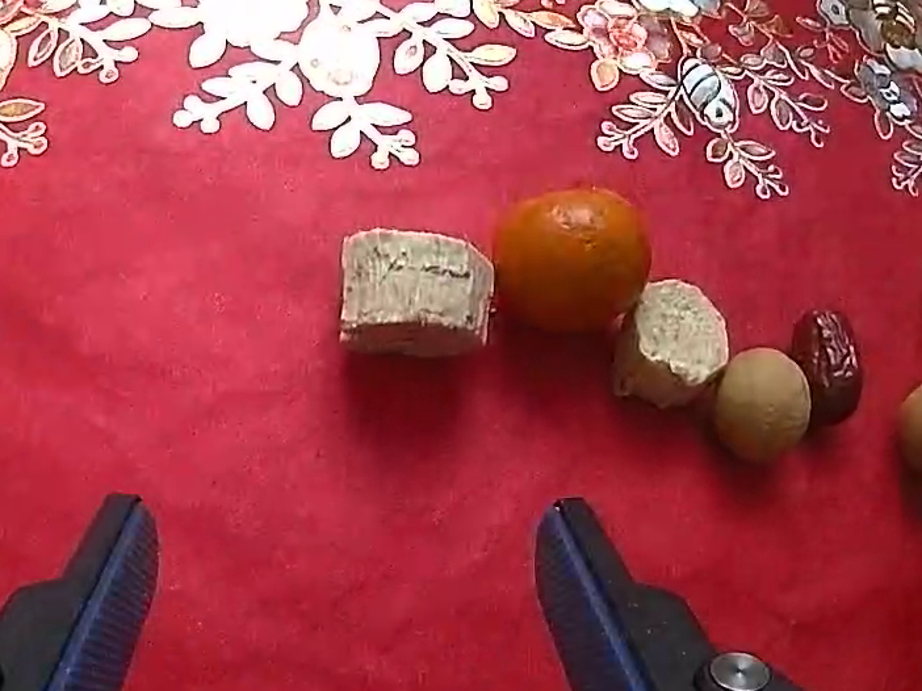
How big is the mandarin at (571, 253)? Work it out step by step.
Physical size ≈ 2.9 cm
Opposite edges: (571, 189), (571, 331)
Size in the image = 331 − 189 = 142 px
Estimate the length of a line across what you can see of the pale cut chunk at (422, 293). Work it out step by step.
Physical size ≈ 2.9 cm
Opposite edges: (341, 288), (489, 298)
Size in the image = √((489 − 341)² + (298 − 288)²) = 148 px
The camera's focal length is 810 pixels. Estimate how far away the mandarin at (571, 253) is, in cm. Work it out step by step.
Depth = focal length × physical size / size in the image = 810 × 2.9 / 142 = 16.5 cm
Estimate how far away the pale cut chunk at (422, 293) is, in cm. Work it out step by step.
Depth = focal length × physical size / size in the image = 810 × 2.9 / 148 = 15.9 cm
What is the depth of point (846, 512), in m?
0.168
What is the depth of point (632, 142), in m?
0.202
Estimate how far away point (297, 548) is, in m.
0.156
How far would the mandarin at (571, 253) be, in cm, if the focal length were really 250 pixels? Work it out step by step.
Depth = focal length × physical size / size in the image = 250 × 2.9 / 142 = 5.1 cm
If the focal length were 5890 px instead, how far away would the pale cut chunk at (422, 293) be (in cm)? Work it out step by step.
Depth = focal length × physical size / size in the image = 5890 × 2.9 / 148 = 115.4 cm
